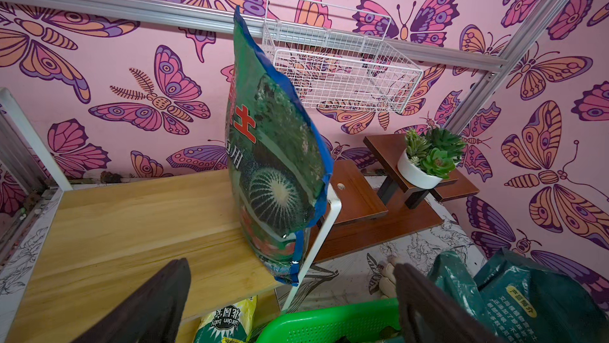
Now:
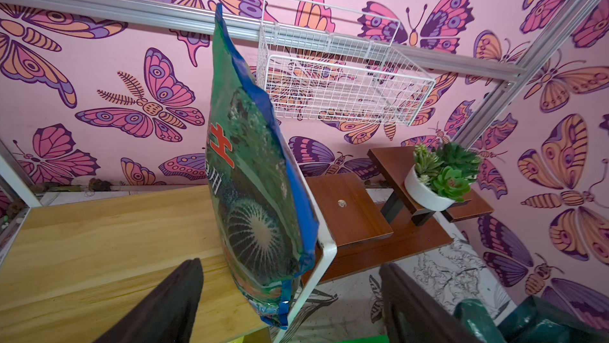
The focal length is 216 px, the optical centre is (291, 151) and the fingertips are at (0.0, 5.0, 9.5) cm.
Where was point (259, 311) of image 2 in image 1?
[274, 271]
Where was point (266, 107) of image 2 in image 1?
[288, 87]
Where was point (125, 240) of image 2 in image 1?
[151, 217]
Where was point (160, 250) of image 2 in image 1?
[183, 225]
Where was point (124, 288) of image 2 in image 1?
[156, 255]
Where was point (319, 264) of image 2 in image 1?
[327, 216]
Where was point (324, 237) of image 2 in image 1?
[330, 196]
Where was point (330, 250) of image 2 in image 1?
[336, 206]
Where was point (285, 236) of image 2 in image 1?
[301, 192]
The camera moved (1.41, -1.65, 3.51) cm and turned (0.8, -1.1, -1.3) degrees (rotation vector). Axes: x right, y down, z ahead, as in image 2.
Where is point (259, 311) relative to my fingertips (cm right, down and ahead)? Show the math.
Match in image 1: (274, 271)
Lens distortion: small
Without the rotation = (274, 271) rotated by (-0.8, 1.1, 1.3) degrees = (275, 274)
Parallax in y = 274 - 311 = -37 px
Pixels from centre = 274 - 151 = 123 px
Depth = (focal length * move down - pixels from centre * move ahead) / parallax = (216 * (-1.65) - 123 * 3.51) / (-37) = (-356.4 - 431.73) / (-37) = -788.13 / (-37) = 21.3 cm
Right of the camera ≈ -3.1 cm
Down from the camera ≈ 14.8 cm
Offset = (right, down, depth) - fingertips = (-3.1, 14.8, 21.3) - (0.0, 5.0, 9.5) = (-3.1, 9.8, 11.8) cm
Between the fingers? no
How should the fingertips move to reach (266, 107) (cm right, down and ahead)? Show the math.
Match in image 1: (288, 87)
Lens distortion: small
Without the rotation = (288, 87) rotated by (-0.8, 1.1, 1.3) degrees = (294, 90)
Parallax in x = 294 - 266 = 28 px
Pixels from centre = 294 - 291 = 3 px
Depth = (focal length * move right - pixels from centre * move ahead) / parallax = (216 * 1.41 - 3 * 3.51) / 28 = (304.56 - 10.53) / 28 = 294.03 / 28 = 10.5 cm
Right of the camera = (x - centre x) * depth / focal length = (266 - 291) * 10.5 / 216 = -1.2 cm
Down from the camera = (y - centre y) * depth / focal length = (107 - 151) * 10.5 / 216 = -2.1 cm
Offset = (right, down, depth) - fingertips = (-1.2, -2.1, 10.5) - (0.0, 5.0, 9.5) = (-1.2, -7.1, 1.0) cm
Between the fingers? no
